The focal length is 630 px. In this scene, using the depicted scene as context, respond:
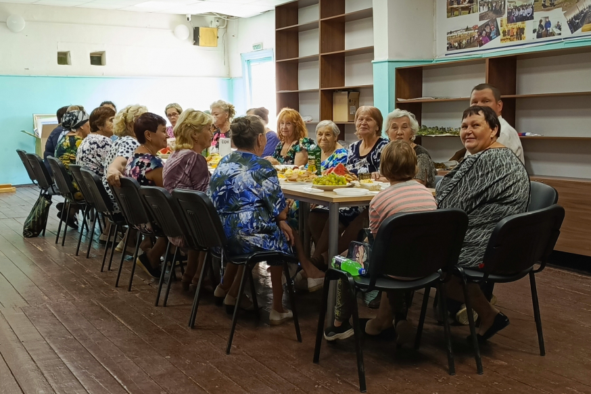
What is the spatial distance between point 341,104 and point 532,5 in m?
3.08

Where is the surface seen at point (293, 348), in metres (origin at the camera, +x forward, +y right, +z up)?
(3.38, -0.01, -0.81)

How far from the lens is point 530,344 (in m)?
3.39

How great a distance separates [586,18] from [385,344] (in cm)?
376

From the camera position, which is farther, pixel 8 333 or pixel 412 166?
pixel 8 333

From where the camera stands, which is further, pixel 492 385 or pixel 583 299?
pixel 583 299

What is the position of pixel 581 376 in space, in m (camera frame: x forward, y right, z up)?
(2.96, 1.34, -0.84)

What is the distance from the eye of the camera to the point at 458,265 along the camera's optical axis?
310 cm

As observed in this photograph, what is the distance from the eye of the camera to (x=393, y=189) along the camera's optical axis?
309 cm

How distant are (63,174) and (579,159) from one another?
4.63m

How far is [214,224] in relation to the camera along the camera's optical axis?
337 centimetres

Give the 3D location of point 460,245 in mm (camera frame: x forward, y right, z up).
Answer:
(2893, 756, -223)

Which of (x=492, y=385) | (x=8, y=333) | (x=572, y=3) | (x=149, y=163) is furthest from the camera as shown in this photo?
(x=572, y=3)

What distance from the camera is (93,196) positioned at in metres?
5.08

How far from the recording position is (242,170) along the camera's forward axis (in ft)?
11.5

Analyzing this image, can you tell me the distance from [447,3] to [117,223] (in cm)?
443

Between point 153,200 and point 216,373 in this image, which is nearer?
point 216,373

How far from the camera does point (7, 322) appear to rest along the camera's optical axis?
3.88m

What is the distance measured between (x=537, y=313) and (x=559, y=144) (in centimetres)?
303

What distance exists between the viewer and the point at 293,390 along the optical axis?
9.34 feet

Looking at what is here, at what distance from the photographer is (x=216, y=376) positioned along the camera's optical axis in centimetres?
302

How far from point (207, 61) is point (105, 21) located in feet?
6.52

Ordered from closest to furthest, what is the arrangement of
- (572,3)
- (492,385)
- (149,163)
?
(492,385) < (149,163) < (572,3)
